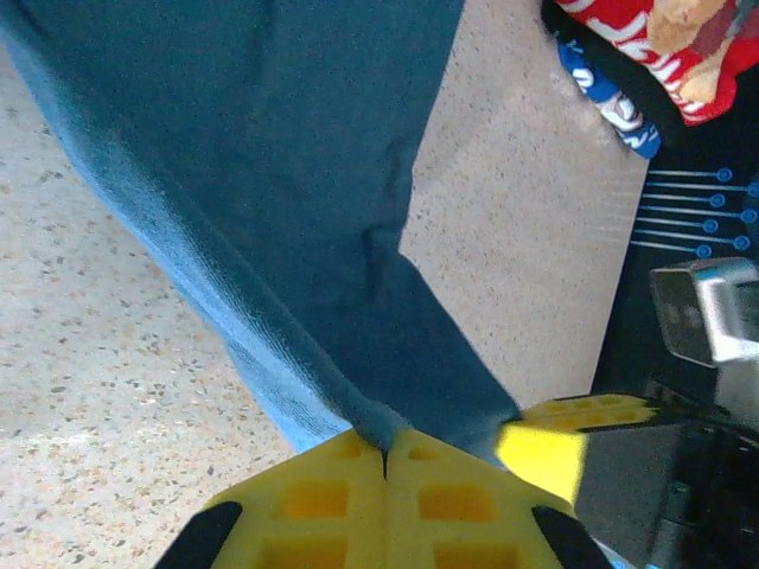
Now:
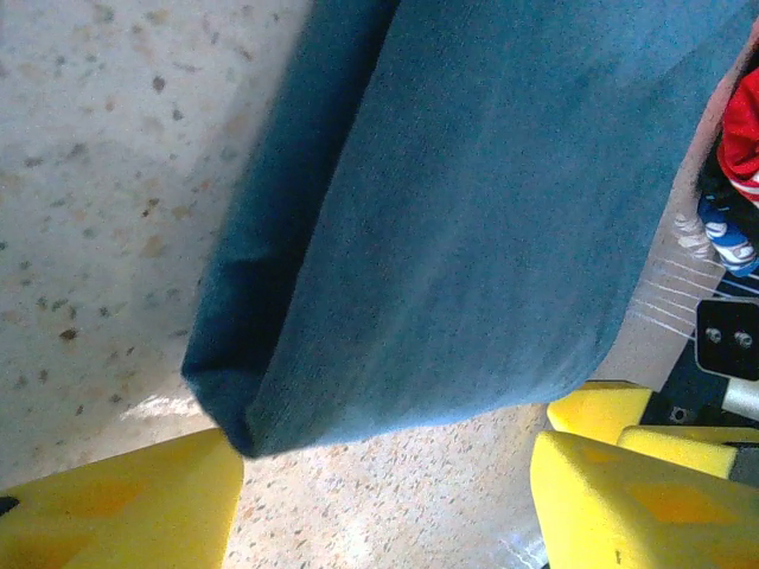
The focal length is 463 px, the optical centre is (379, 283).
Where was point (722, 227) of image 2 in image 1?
[587, 73]
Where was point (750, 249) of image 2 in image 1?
[628, 104]
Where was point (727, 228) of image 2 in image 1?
[593, 75]
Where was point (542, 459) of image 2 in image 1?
on the gripper
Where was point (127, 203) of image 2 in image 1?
out of view
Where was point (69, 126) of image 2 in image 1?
out of view
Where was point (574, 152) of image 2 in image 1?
out of view
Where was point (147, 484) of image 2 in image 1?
on the gripper
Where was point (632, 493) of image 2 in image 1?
on the gripper
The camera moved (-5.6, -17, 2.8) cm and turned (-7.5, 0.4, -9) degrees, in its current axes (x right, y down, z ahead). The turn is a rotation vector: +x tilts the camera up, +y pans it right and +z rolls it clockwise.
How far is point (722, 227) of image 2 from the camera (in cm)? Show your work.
Same point in image 1: (587, 73)
Lens distortion: small
With the camera's turn undone = (587, 73) rotated by (7.5, -0.4, 9) degrees = (634, 34)
Disparity in y = 34 - 227 = -193 px
Pixels from centre = 34 - 283 = -249 px
Depth = (focal length * move down - pixels from centre * move ahead) / disparity = (463 * (-17) - (-249) * 2.8) / (-193) = (-7871 - (-697.2)) / (-193) = -7173.8 / (-193) = 37.2 cm
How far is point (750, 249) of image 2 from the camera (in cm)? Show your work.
Same point in image 1: (628, 104)
Lens distortion: small
With the camera's turn undone = (628, 104) rotated by (7.5, -0.4, 9) degrees = (669, 76)
Disparity in y = 76 - 249 = -173 px
Pixels from centre = 76 - 283 = -207 px
Depth = (focal length * move down - pixels from centre * move ahead) / disparity = (463 * (-17) - (-207) * 2.8) / (-173) = (-7871 - (-579.6)) / (-173) = -7291.4 / (-173) = 42.1 cm
